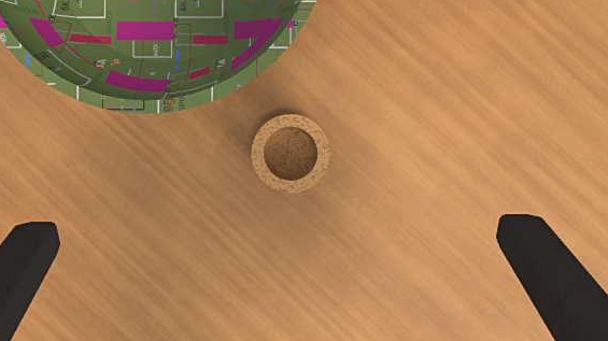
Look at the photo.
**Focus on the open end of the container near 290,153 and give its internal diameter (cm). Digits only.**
2.1

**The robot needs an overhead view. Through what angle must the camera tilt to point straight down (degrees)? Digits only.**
5

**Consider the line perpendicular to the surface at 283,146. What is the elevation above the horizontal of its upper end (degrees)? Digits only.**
90

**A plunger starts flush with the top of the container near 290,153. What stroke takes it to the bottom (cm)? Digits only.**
1.6

